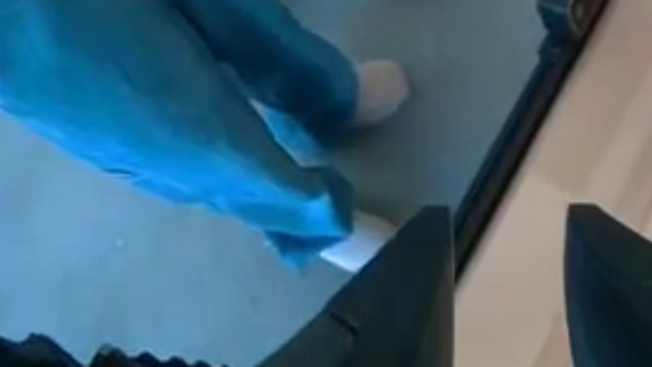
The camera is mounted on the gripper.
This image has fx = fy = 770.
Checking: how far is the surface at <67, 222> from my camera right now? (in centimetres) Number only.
176.5
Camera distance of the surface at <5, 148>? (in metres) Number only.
1.914
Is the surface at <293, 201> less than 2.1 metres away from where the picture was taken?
Yes
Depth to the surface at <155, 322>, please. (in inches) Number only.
63.0
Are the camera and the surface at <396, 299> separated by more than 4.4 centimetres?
Yes
